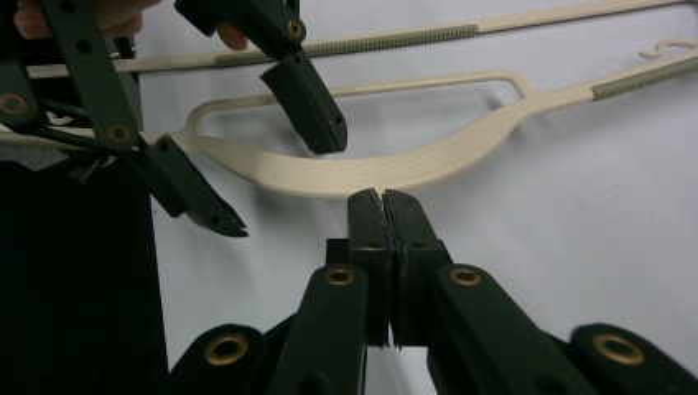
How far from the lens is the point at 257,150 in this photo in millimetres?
120

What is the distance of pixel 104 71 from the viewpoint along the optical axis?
0.321ft

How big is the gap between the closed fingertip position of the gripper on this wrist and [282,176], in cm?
3.3

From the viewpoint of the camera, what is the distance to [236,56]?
0.661 feet

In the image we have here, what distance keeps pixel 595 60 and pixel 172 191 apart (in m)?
0.211

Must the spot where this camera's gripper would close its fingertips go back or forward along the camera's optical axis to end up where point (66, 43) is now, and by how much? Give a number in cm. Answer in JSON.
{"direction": "back", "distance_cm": 1.9}

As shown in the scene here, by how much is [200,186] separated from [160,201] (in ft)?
0.048

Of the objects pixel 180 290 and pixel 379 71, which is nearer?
pixel 180 290

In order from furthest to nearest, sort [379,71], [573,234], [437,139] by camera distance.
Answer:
[379,71] → [437,139] → [573,234]

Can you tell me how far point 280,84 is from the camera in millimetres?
139

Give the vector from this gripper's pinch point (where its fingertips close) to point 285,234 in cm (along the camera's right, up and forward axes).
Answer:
(-3.5, -0.9, 3.8)

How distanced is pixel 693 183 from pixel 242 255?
0.190 metres

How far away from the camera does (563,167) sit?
0.157 m

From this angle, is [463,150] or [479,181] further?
[479,181]

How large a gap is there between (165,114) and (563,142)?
198 mm

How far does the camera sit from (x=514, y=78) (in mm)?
176

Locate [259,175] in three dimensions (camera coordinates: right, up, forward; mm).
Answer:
(-29, 7, 116)

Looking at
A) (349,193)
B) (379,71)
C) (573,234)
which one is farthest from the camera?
(379,71)

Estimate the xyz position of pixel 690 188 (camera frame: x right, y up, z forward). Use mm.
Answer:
(142, 4, 148)

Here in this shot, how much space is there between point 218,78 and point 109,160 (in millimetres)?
201

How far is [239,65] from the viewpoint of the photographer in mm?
201

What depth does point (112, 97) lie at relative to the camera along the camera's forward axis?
3.88 inches

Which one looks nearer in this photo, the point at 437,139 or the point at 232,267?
the point at 232,267

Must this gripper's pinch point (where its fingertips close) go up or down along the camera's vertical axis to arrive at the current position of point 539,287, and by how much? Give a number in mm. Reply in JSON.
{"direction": "down", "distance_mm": 27}

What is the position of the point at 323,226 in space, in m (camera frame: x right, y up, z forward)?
(-0.010, -0.012, 0.150)

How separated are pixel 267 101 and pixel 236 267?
0.087 m

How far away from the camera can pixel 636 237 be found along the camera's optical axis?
13.9 centimetres
